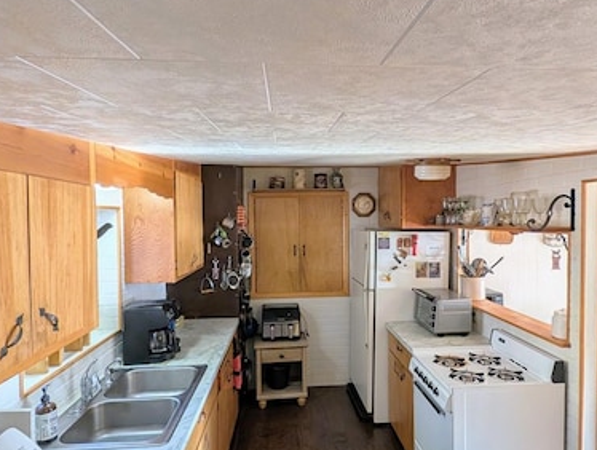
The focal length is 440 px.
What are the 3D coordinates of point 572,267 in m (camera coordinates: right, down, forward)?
(1.57, 0.24, 2.50)

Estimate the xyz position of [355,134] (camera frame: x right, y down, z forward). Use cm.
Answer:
(25, -39, 191)

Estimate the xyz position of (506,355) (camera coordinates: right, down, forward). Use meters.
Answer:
(1.46, 0.91, 3.04)

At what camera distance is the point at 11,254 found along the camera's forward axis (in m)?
1.33

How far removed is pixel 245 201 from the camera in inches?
181

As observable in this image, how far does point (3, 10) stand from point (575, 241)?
9.06 feet

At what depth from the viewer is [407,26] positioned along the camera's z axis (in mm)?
692

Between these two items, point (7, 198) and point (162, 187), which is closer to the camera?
point (7, 198)

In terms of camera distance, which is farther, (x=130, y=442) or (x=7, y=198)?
(x=130, y=442)

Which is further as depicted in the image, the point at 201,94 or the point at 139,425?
the point at 139,425

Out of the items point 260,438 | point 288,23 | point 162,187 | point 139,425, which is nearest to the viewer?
point 288,23

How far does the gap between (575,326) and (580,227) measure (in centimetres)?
56

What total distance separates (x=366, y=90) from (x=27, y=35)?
707 mm

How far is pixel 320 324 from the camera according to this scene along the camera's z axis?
186 inches

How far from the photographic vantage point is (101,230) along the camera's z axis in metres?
2.72

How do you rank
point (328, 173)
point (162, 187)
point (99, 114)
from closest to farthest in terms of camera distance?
point (99, 114), point (162, 187), point (328, 173)

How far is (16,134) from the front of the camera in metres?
1.45

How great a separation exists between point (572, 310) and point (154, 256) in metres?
2.62

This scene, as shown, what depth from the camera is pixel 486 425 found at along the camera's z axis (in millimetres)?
2484

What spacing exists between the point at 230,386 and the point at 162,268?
119 cm

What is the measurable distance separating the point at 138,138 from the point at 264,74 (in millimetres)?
1189

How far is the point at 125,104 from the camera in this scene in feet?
4.17

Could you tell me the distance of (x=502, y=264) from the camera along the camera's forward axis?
4.46 m
